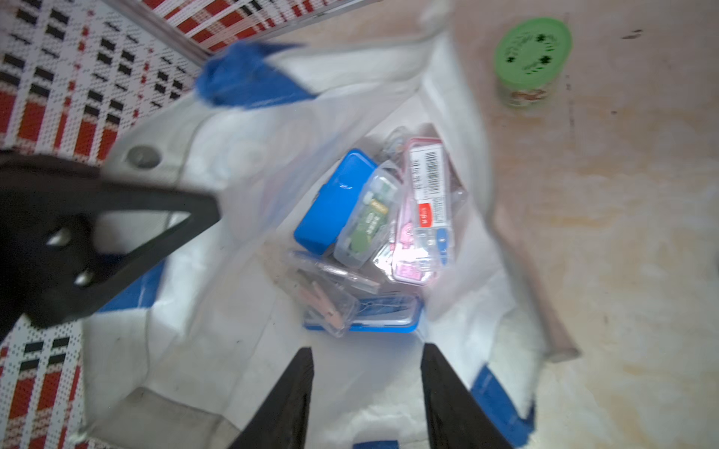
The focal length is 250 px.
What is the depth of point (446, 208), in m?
0.27
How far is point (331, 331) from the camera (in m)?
0.30
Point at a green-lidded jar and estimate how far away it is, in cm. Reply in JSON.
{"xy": [532, 54], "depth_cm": 26.1}
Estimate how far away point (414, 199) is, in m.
0.28
